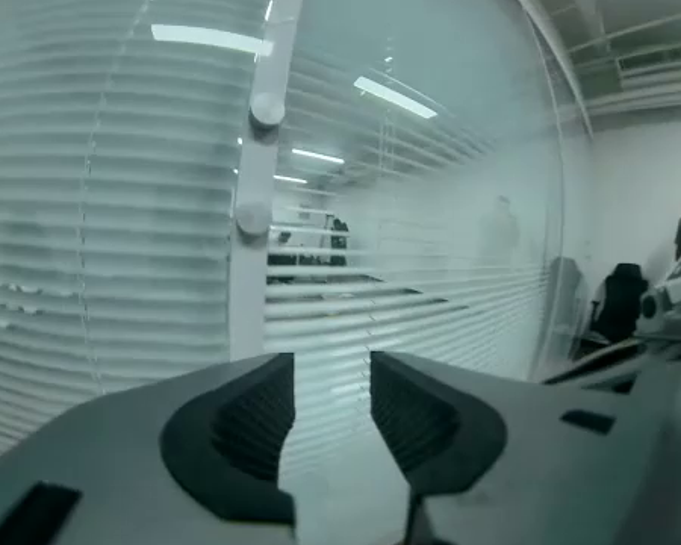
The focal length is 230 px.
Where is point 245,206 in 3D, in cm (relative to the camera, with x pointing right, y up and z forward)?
(-8.8, 6.0, 19.5)

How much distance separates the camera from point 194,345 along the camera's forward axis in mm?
218

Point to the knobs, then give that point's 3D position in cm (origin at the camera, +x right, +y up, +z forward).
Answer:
[268,111], at (-6.8, 15.1, 17.7)

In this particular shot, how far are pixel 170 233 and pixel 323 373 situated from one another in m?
0.252

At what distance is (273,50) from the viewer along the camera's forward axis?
16.5 centimetres

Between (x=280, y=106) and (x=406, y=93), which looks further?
(x=406, y=93)

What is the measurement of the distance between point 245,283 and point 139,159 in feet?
0.532

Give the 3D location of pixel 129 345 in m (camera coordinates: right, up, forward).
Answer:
(-0.219, -0.086, 0.185)

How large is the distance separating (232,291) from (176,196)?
0.108 meters

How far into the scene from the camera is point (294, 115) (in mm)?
228

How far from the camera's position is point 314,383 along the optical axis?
0.301 metres

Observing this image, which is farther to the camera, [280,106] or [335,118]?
[335,118]

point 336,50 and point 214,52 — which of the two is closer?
point 214,52

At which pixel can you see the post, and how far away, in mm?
(242, 288), 215 mm

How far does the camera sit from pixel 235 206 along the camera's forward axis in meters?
0.192

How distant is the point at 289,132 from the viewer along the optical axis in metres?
0.231

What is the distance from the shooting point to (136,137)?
147mm

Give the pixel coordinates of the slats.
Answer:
(26,229)

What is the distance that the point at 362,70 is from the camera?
0.797 feet

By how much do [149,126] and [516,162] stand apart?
0.758 metres
